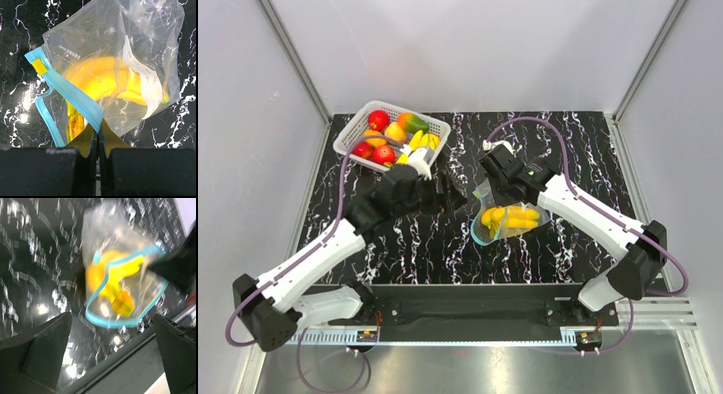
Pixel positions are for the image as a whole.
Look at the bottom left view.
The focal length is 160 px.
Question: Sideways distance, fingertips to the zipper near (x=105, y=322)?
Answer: 1.8 cm to the left

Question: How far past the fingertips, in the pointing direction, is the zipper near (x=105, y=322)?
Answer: roughly 9.4 cm

